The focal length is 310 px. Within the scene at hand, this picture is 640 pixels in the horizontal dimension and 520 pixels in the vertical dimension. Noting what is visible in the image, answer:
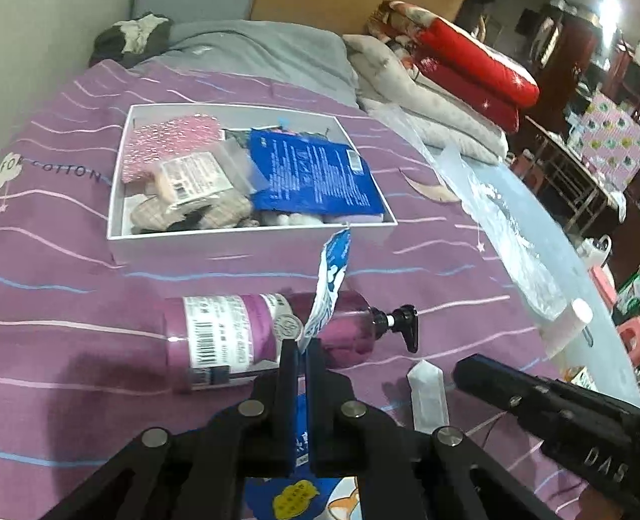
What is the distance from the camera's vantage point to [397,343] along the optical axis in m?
0.24

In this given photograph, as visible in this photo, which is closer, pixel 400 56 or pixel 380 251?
pixel 380 251

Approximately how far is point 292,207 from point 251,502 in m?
0.22

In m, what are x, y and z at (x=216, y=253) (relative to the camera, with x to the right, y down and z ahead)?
(-0.083, -0.005, 0.237)

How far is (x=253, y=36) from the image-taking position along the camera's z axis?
65.0cm

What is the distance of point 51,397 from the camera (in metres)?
0.11

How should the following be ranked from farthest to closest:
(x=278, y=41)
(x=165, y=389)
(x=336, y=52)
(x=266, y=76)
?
1. (x=336, y=52)
2. (x=278, y=41)
3. (x=266, y=76)
4. (x=165, y=389)

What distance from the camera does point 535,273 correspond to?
1.720 ft

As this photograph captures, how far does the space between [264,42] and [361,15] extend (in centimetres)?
50.0

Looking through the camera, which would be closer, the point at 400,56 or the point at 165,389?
the point at 165,389

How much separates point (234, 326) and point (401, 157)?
368 mm

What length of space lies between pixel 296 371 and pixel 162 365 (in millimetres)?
112

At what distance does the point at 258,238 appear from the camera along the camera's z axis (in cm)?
24.6

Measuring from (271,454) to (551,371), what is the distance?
32.7 centimetres

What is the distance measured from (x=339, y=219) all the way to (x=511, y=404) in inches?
8.41

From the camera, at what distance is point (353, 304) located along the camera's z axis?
0.667 ft

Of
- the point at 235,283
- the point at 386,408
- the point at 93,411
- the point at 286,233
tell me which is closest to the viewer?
the point at 93,411

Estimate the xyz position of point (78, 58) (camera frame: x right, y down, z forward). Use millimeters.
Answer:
(-574, -507, 452)

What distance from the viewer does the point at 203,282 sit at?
0.21 meters

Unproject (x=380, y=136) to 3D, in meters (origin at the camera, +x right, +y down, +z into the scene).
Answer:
(0.098, -0.195, 0.455)

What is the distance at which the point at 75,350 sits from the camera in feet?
0.44

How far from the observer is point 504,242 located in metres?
0.53

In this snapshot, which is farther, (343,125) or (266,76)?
(266,76)
